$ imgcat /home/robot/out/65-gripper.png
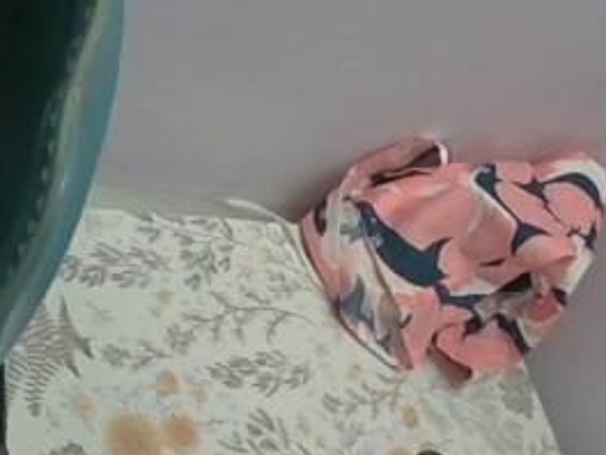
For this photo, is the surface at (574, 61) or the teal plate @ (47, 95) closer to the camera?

teal plate @ (47, 95)

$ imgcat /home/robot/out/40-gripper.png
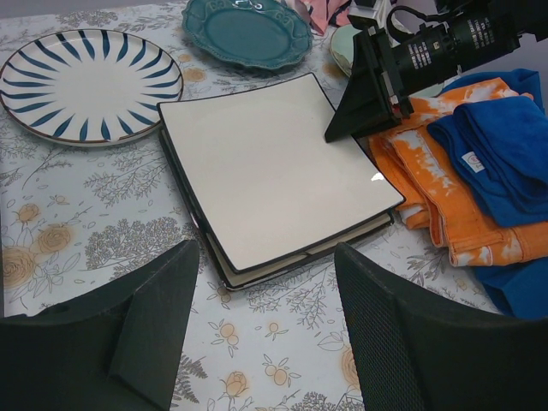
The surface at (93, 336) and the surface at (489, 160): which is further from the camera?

surface at (489, 160)

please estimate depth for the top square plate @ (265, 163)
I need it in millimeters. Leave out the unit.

374

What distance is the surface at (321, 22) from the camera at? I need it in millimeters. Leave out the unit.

577

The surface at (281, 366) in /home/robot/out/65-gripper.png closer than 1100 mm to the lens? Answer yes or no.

yes

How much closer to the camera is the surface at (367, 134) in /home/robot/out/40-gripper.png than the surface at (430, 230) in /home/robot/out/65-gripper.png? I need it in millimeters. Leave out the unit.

383

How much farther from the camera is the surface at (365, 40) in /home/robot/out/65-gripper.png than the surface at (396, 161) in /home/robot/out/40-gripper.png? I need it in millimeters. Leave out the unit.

258

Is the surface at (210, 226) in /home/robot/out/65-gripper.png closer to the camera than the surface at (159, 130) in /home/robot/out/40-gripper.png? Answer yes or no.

no

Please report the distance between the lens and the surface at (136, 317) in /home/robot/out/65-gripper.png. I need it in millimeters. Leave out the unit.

631

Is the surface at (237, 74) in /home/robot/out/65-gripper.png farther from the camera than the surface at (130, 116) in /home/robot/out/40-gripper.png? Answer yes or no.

yes

